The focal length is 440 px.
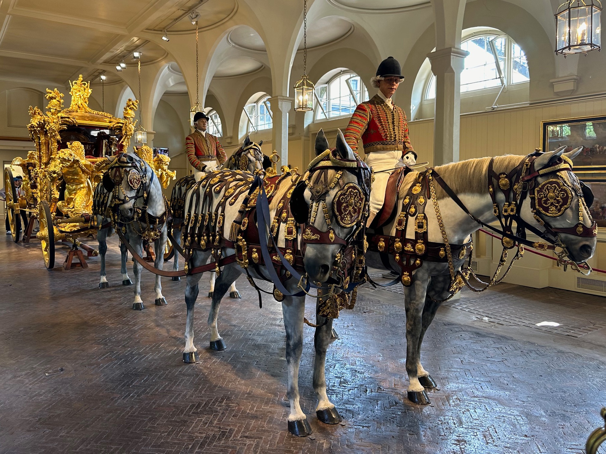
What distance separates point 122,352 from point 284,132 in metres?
7.05

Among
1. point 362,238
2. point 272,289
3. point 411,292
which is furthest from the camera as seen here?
point 272,289

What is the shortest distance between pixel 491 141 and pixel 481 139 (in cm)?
25

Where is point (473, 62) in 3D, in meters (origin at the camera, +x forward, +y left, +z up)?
(10.98, -4.30, 4.15)

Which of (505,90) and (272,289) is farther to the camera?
(505,90)

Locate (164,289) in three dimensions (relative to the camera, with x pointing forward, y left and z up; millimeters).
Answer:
(7363, 2330, -1047)

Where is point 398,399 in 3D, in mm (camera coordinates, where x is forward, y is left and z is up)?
(3521, -770, -1391)

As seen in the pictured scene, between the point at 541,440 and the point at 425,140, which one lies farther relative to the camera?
the point at 425,140

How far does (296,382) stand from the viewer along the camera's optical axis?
304cm

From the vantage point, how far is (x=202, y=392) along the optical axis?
358cm

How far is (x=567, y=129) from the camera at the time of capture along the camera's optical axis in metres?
8.34

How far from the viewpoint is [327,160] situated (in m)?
2.48

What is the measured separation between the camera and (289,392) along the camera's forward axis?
3.03 metres

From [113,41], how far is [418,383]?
15286 mm

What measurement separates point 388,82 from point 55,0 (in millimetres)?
11318

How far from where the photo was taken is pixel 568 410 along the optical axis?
3.34m

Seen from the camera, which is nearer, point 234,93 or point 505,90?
point 505,90

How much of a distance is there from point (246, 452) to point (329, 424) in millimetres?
648

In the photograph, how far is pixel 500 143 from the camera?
9680mm

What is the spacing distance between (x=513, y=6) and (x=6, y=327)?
1075 centimetres

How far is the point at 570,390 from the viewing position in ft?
12.0

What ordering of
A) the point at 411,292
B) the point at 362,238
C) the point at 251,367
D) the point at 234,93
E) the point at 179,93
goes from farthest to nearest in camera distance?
the point at 179,93
the point at 234,93
the point at 251,367
the point at 411,292
the point at 362,238

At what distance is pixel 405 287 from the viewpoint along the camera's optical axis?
3.52 metres
